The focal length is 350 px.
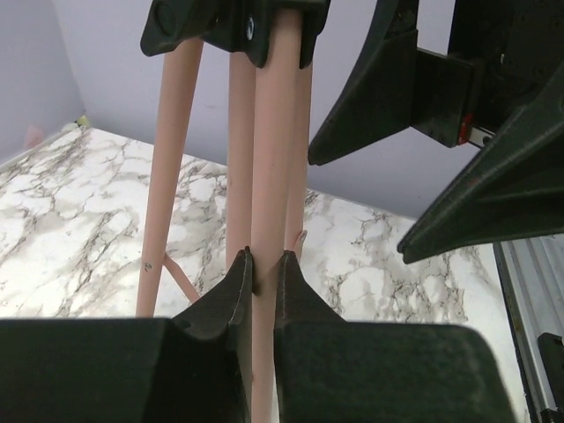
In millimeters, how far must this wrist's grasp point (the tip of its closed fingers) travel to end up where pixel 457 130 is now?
136

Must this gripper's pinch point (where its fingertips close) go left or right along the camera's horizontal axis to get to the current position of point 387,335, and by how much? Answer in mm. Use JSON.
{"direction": "right", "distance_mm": 17}

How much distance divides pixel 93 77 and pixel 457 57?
60.6 centimetres

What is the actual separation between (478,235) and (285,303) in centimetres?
10.6

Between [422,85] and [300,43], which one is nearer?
[300,43]

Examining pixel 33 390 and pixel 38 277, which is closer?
pixel 33 390

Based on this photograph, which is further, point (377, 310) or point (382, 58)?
point (377, 310)

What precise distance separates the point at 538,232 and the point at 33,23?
66.4cm

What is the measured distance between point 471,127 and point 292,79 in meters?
0.141

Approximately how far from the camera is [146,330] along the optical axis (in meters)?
0.036

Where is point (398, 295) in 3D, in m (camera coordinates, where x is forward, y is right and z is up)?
(0.417, 0.138, -0.096)

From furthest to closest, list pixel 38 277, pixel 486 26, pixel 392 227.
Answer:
pixel 392 227 → pixel 38 277 → pixel 486 26

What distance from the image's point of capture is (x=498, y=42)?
0.561 ft

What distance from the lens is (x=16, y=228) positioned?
0.417 meters

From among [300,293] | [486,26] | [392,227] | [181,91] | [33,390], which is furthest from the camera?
[392,227]

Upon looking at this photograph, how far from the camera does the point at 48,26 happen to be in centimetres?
52.8

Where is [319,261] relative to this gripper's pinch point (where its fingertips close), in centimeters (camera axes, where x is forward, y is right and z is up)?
(29.2, 5.1, -3.9)

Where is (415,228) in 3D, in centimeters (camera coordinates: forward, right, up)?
(14.4, 5.4, -0.5)

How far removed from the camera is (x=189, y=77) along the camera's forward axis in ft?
0.445

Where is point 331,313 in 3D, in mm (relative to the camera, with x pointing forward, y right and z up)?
(83, 11, -23)

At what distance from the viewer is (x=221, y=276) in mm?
405

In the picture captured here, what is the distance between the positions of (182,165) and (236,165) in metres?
0.441

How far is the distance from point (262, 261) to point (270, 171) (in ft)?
0.119

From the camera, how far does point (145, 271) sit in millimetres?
211

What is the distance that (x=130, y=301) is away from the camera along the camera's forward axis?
36.6 cm

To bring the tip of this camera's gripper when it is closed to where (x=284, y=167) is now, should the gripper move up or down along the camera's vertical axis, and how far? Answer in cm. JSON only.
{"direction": "up", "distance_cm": 3.5}

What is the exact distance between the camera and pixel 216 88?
0.540m
